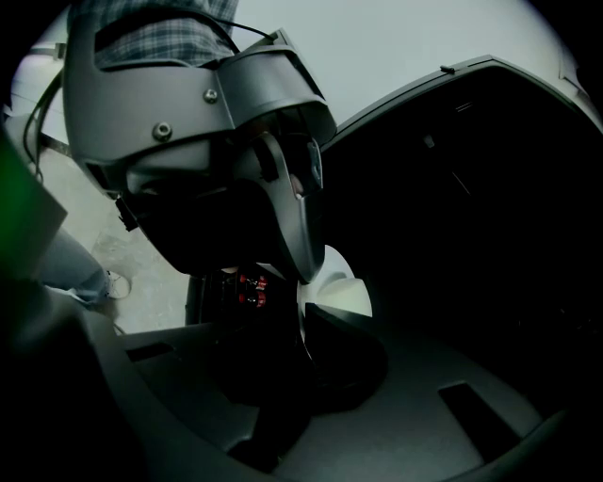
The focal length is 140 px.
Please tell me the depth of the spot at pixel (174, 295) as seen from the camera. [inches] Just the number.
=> 18.0
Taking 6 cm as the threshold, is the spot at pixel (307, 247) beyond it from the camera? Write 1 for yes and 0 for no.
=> 1
